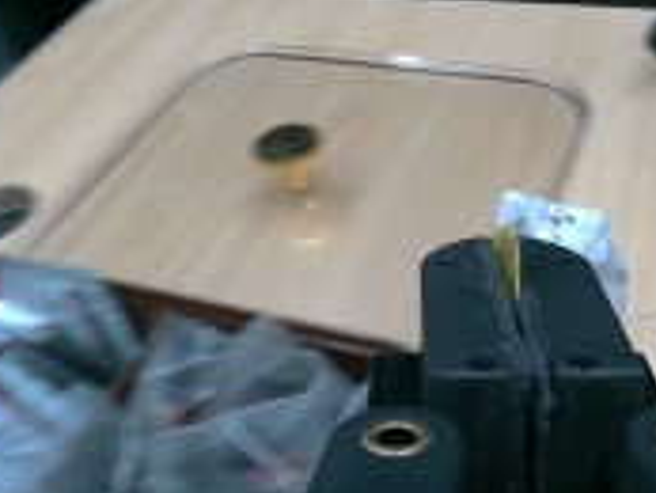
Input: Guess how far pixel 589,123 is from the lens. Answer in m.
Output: Around 0.428 m.
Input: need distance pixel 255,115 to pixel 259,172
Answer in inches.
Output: 2.2 in or so.
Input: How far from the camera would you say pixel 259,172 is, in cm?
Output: 45.0 cm.
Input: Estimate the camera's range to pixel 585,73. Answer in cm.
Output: About 46.1 cm from the camera.
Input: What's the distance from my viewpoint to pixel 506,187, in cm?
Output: It's about 40.2 cm away.
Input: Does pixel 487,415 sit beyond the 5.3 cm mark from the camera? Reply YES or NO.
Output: YES.
